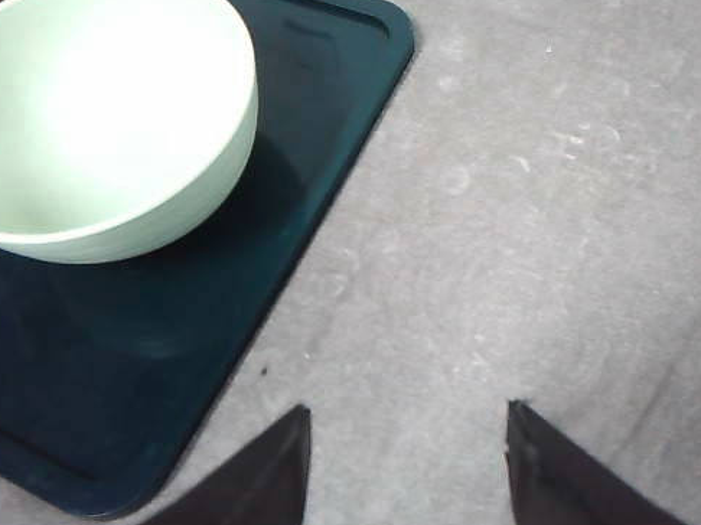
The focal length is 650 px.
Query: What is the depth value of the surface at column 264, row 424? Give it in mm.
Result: About 252 mm.
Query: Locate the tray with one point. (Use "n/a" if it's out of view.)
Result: column 329, row 84
